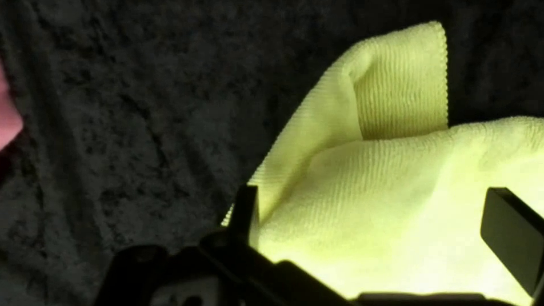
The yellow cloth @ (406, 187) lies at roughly 6.8 inches from the camera.
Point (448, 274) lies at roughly 8.1 inches from the camera.
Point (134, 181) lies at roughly 8.4 inches from the camera.
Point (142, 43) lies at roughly 7.0 inches from the camera.
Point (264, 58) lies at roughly 7.1 inches from the camera.
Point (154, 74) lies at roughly 7.2 inches from the camera.
